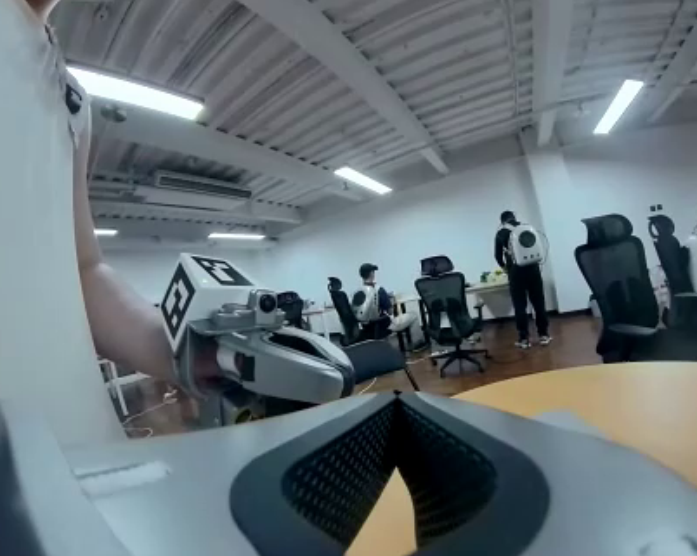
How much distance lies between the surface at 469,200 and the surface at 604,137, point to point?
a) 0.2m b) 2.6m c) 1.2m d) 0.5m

b

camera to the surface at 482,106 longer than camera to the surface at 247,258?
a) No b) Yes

a

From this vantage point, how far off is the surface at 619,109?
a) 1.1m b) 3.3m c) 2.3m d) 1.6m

d

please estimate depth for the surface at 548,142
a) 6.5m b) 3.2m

b

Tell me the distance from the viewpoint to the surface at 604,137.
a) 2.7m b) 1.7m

a

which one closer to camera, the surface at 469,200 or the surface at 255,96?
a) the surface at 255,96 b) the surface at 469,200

a

